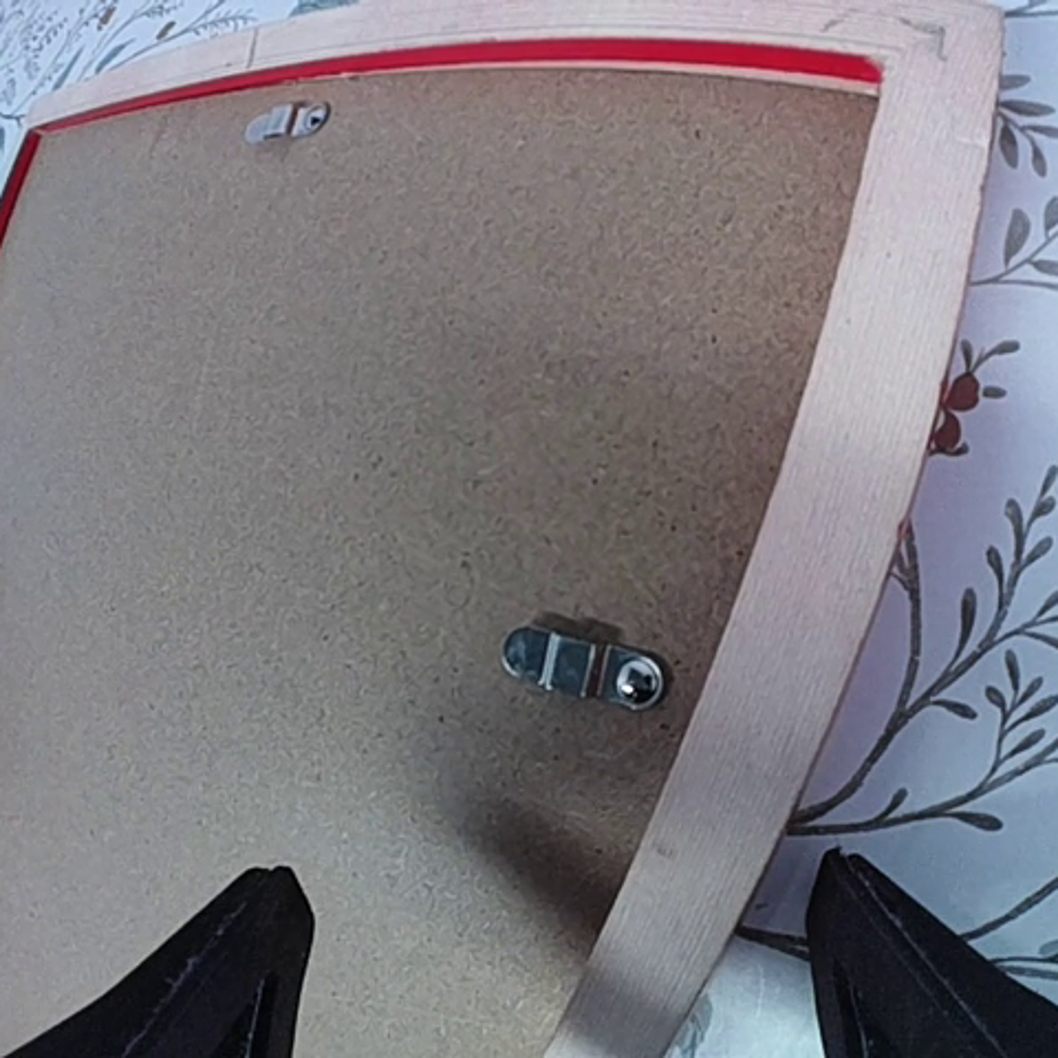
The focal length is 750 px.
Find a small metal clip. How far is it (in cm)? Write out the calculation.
Pixel: (563, 655)
Edge pixels: (577, 697), (597, 623)
Size in the image = sqrt((597 - 577)^2 + (697 - 623)^2) = 77 px
Real size ≈ 1.1 cm
Distance from the camera = focal length * real size / size in the image = 750 * 1.1 / 77 = 10.7 cm
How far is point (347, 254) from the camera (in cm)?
13.9
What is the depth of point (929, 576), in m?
0.094
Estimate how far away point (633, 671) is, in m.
0.104
